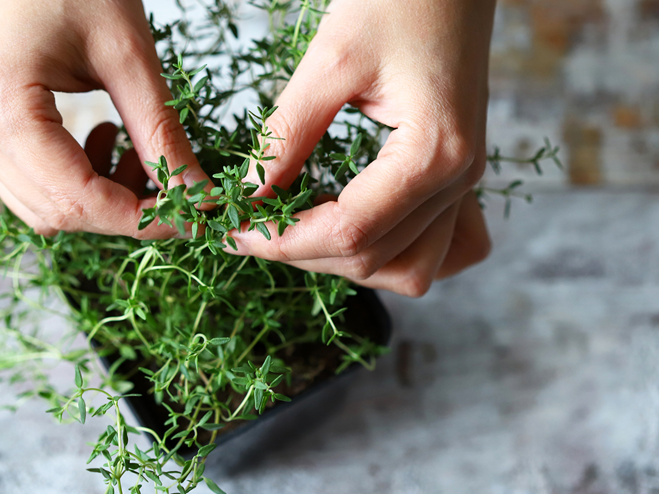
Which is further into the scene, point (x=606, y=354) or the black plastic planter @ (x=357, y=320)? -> point (x=606, y=354)
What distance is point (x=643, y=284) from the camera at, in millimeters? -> 409 millimeters
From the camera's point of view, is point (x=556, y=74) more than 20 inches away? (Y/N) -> N
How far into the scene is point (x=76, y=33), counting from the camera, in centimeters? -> 22.9 centimeters
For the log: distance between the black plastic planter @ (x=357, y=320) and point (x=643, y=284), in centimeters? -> 17.6 centimeters
